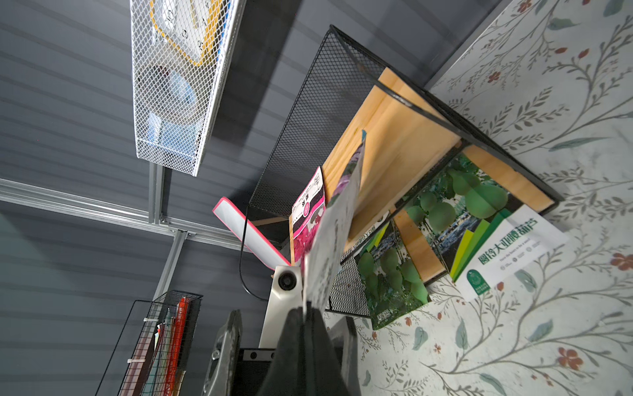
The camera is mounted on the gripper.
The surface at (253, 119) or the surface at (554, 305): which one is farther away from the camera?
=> Looks like the surface at (253, 119).
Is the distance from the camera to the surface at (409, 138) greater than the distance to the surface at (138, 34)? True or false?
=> false
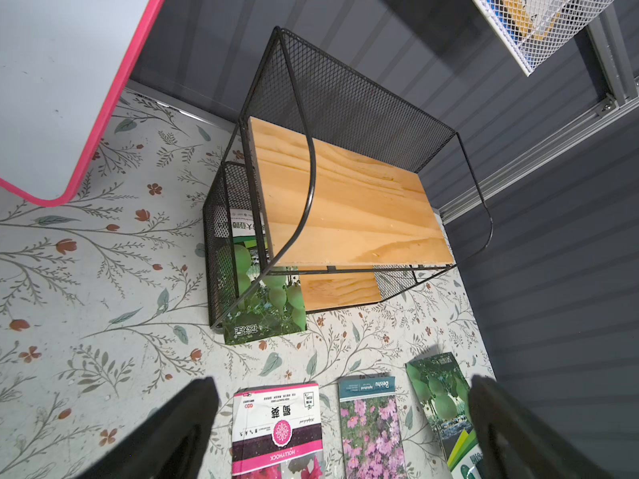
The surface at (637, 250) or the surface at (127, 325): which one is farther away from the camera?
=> Looks like the surface at (637, 250).
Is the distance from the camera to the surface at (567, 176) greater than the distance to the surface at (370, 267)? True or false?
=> true
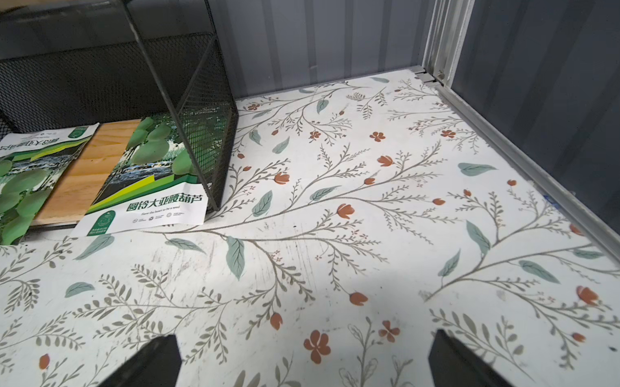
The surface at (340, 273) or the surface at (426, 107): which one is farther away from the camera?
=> Looks like the surface at (426, 107).
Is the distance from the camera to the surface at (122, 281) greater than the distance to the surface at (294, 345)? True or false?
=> true
